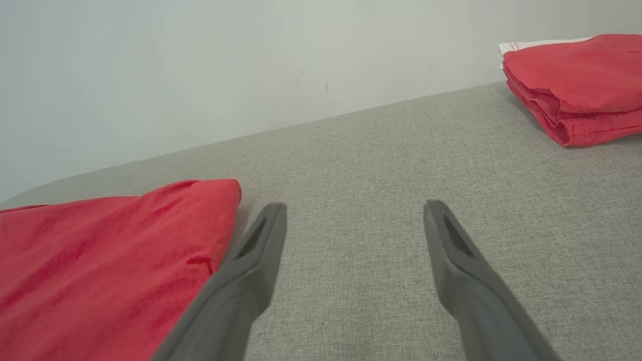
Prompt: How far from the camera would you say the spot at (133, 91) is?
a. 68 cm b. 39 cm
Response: a.

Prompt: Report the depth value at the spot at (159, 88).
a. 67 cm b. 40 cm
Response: a.

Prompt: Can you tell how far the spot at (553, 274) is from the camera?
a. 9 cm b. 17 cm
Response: b.

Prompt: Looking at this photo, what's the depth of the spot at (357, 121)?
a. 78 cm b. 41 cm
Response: b.

